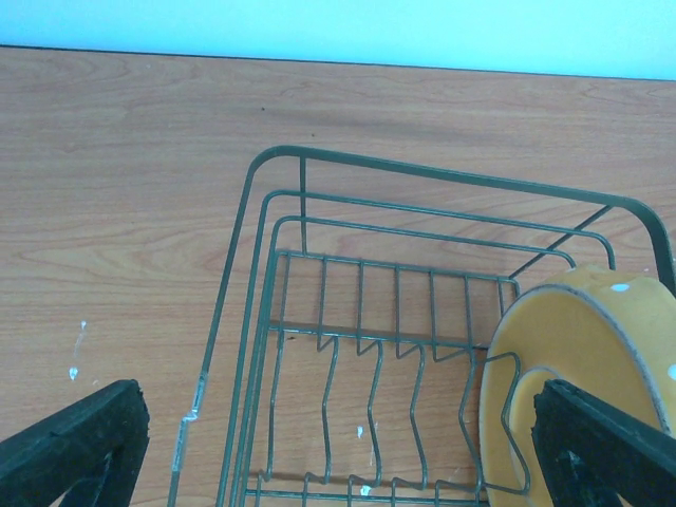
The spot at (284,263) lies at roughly 33.6 cm from the camera.
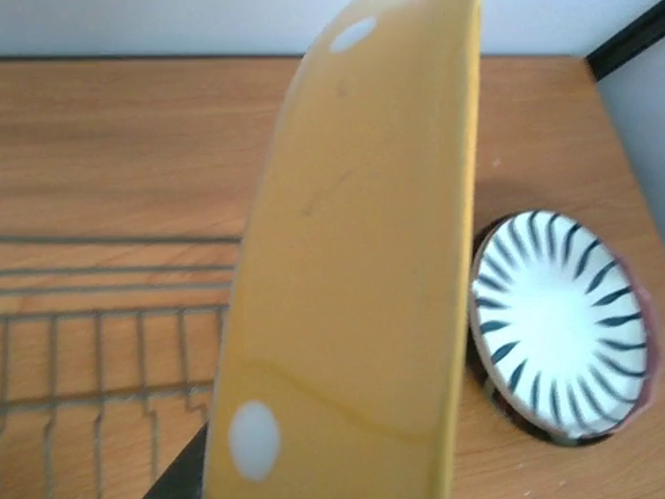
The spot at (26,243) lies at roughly 37.0 cm from the camera.
